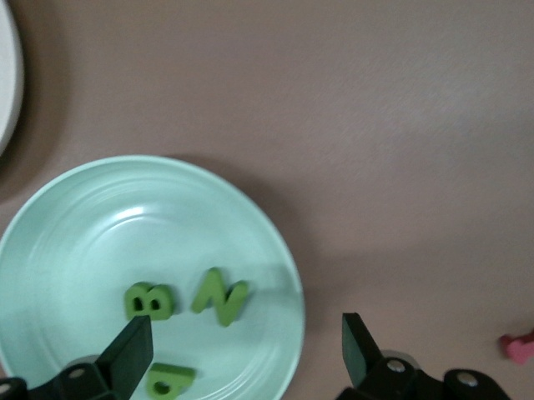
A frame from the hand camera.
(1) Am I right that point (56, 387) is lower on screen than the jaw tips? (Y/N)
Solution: Y.
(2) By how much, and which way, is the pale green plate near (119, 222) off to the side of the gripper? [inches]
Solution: Roughly 3.5 inches left for the pale green plate near (119, 222).
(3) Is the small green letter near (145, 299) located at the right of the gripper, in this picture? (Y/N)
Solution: N
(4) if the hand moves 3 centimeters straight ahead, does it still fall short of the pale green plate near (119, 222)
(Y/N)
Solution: Y
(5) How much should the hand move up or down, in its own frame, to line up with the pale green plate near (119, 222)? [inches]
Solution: The up/down offset of the pale green plate near (119, 222) from the tool axis, in the gripper's frame, is 1.5 inches up.
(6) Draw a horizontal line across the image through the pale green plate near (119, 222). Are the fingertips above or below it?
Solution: The fingertips appear below the pale green plate near (119, 222) in the image.
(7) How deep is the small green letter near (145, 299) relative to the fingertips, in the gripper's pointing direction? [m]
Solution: Approximately 0.049 meters.
